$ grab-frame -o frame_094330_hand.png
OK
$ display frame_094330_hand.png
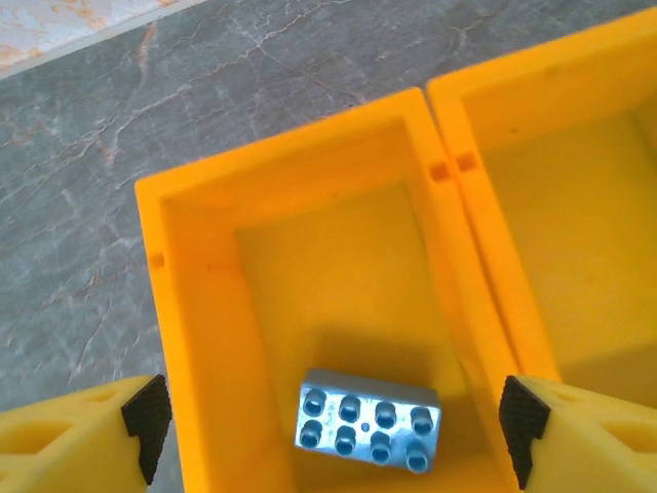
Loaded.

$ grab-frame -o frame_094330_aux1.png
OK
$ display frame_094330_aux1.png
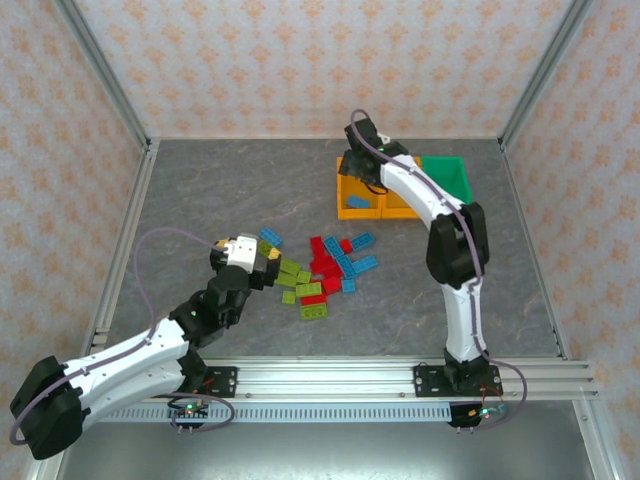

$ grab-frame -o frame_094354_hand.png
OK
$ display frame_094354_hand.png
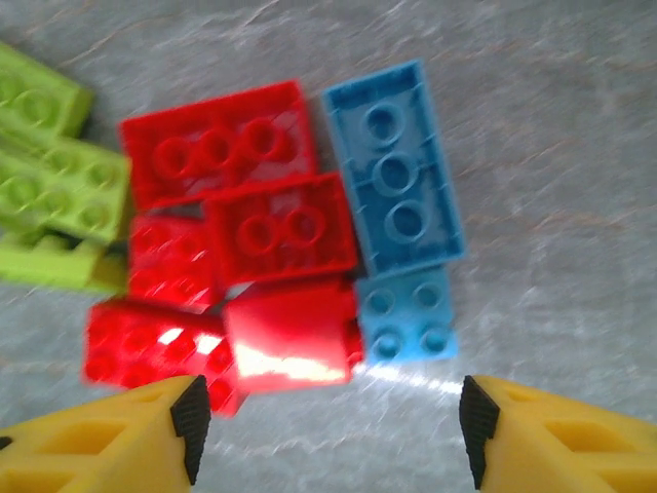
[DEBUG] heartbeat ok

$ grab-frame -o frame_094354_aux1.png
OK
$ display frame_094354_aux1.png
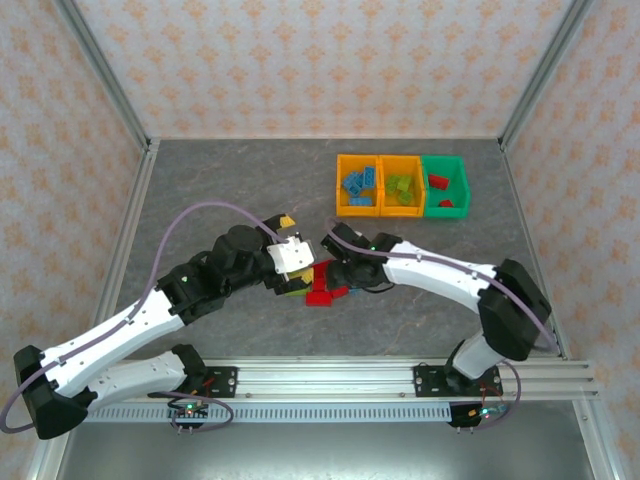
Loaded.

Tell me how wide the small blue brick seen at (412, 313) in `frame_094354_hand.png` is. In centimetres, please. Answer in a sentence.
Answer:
A grasp on the small blue brick seen at (412, 313) in `frame_094354_hand.png` requires a jaw opening of about 3.2 centimetres.
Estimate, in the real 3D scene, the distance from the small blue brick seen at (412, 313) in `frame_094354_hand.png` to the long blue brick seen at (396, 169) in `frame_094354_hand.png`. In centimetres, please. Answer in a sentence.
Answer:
The distance separating the small blue brick seen at (412, 313) in `frame_094354_hand.png` and the long blue brick seen at (396, 169) in `frame_094354_hand.png` is roughly 4.9 centimetres.
